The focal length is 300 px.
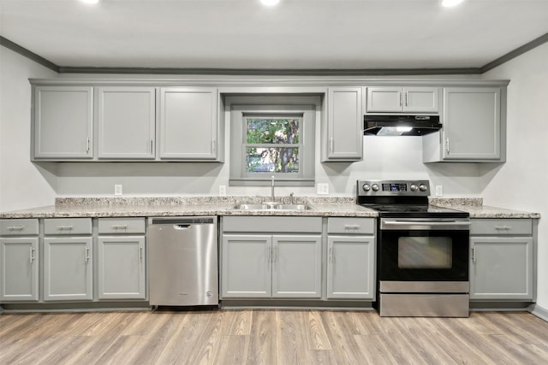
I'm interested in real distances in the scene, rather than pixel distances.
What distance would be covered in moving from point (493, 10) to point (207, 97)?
7.95ft

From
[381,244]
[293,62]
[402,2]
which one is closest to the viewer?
[402,2]

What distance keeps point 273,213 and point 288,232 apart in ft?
0.71

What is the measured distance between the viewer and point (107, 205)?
3.19 metres

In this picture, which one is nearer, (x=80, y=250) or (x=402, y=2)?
(x=402, y=2)

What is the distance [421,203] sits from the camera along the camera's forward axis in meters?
3.22

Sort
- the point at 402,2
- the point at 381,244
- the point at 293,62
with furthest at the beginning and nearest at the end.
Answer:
the point at 293,62
the point at 381,244
the point at 402,2

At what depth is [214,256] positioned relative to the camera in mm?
2645

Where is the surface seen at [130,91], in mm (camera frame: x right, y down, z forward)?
(-1410, -901, 2947)

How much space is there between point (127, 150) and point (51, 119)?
77cm

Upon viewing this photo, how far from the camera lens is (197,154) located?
2998 mm

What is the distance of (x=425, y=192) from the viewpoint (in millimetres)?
3168

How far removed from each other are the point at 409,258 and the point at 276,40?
223 cm

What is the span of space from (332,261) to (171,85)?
7.48 feet

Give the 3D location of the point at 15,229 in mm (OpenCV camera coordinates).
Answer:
(-2180, 398, 2531)

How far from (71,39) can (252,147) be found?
1921 millimetres

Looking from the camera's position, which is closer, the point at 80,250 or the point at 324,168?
the point at 80,250

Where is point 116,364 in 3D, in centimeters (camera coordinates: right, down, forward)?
(-101, 117, 192)

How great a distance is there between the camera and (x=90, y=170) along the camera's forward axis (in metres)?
3.25

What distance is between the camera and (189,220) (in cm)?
262

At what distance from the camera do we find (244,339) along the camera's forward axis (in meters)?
2.20

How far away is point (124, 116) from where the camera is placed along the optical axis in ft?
9.69

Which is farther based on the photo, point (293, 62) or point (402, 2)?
point (293, 62)
